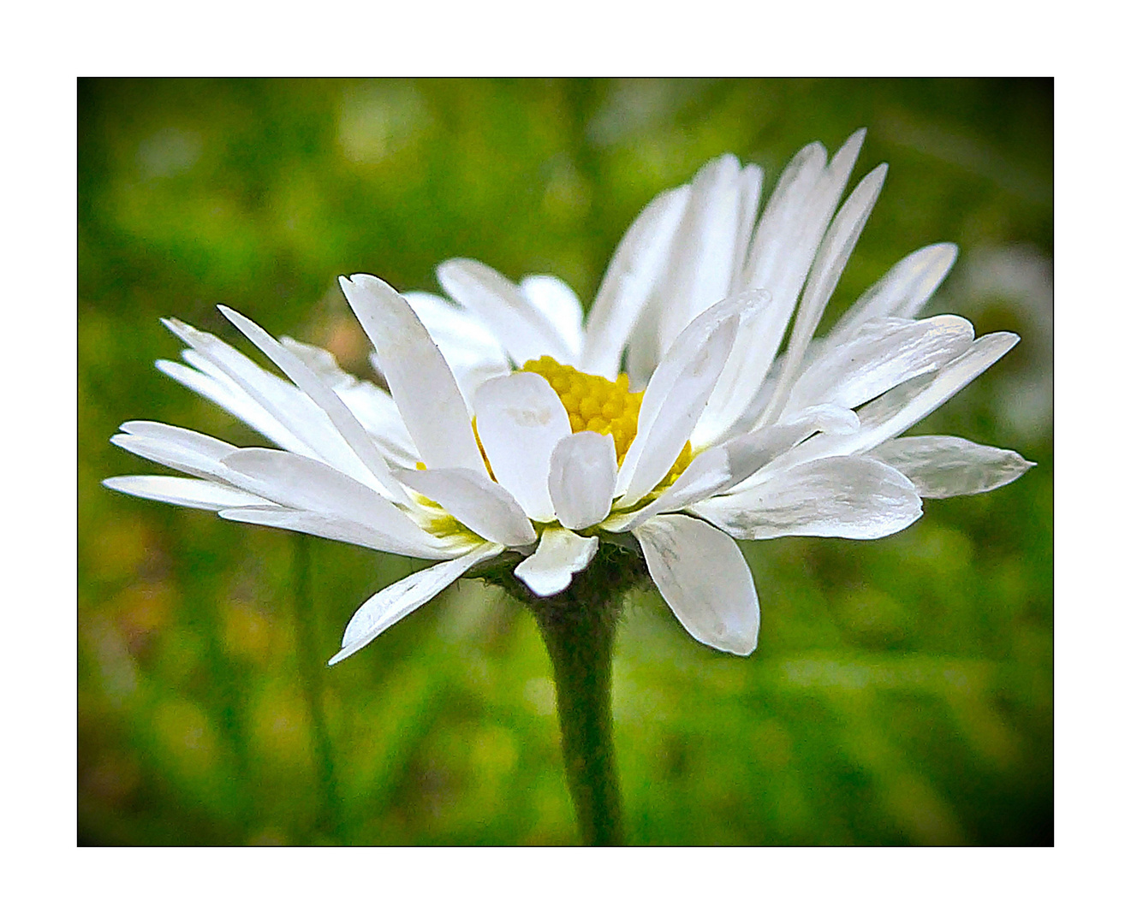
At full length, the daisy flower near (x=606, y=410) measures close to 22 mm.
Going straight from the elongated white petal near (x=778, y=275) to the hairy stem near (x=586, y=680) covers 12 mm.
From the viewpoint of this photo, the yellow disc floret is 49 mm away.
